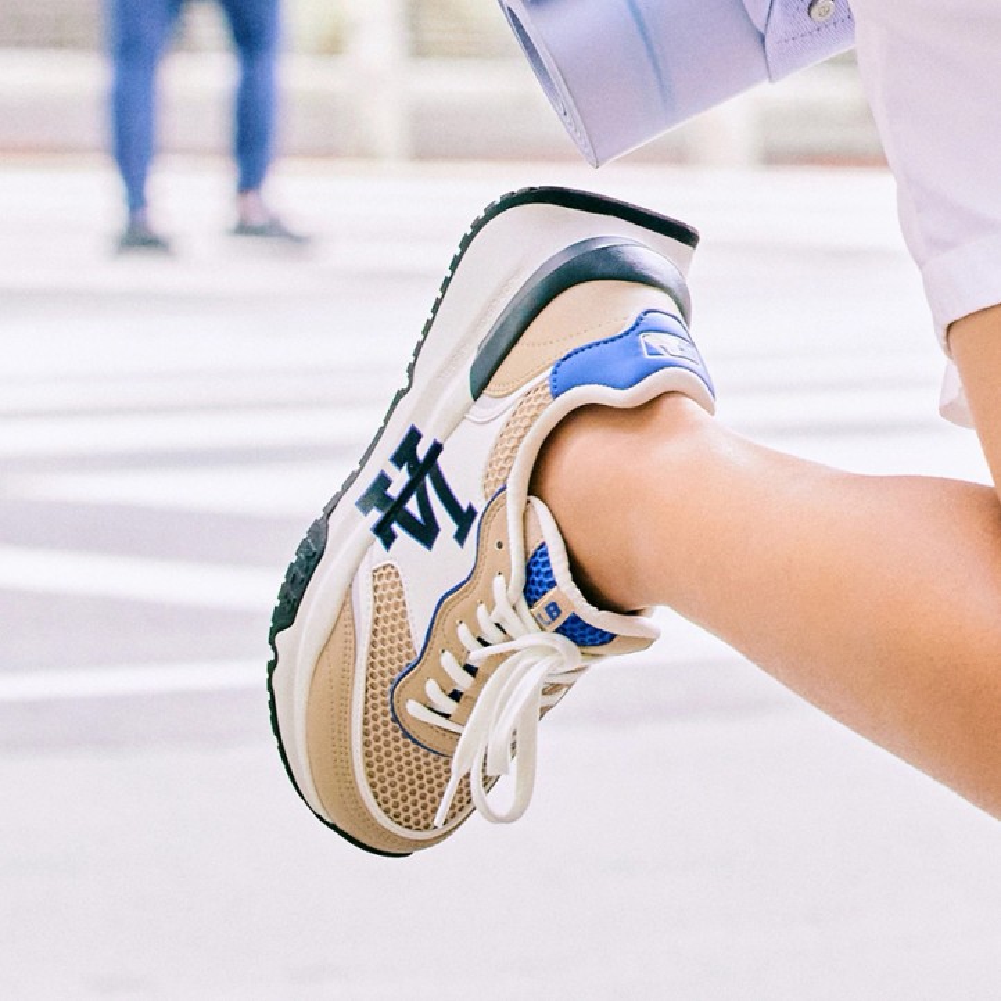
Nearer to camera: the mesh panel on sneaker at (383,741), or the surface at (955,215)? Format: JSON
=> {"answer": "surface at (955,215)"}
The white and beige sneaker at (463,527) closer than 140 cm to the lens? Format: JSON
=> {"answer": true}
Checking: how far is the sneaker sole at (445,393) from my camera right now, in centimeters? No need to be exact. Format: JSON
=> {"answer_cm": 92}
